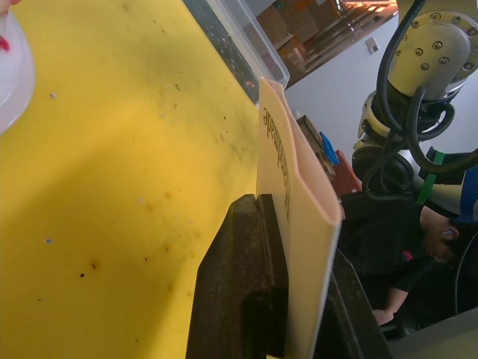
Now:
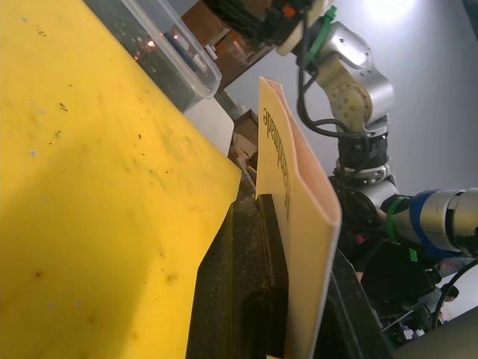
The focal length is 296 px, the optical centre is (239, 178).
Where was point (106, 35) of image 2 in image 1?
[201, 35]
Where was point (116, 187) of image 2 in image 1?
[210, 152]
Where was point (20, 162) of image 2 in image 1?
[156, 121]
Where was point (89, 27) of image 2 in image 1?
[190, 28]
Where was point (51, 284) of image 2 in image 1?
[175, 204]
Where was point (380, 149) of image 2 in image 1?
moved
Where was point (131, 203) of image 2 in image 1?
[219, 165]
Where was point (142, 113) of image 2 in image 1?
[226, 100]
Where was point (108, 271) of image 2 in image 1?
[206, 208]
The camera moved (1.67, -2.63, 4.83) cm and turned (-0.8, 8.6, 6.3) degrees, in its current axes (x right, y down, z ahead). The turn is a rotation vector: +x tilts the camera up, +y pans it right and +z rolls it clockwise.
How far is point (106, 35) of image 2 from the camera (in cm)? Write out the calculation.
In image 1: (201, 35)
Lens distortion: small
Corrected for the turn = (201, 35) rotated by (0.8, -8.6, -6.3) degrees = (138, 32)
Disparity in x = 138 − 106 = 32 px
Pixels from centre = 138 − 239 = -101 px
Depth = (focal length × move right − pixels from centre × move ahead) / disparity = (296 × 1.67 − (-101) × 4.83) / 32 = (494.32 − (-487.83)) / 32 = 982.15 / 32 = 30.7 cm
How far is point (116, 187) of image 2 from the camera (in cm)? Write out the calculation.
In image 1: (210, 152)
Lens distortion: small
Corrected for the turn = (210, 152) rotated by (0.8, -8.6, -6.3) degrees = (161, 153)
Disparity in x = 161 − 116 = 45 px
Pixels from centre = 161 − 239 = -78 px
Depth = (focal length × move right − pixels from centre × move ahead) / disparity = (296 × 1.67 − (-78) × 4.83) / 45 = (494.32 − (-376.74)) / 45 = 871.06 / 45 = 19.4 cm
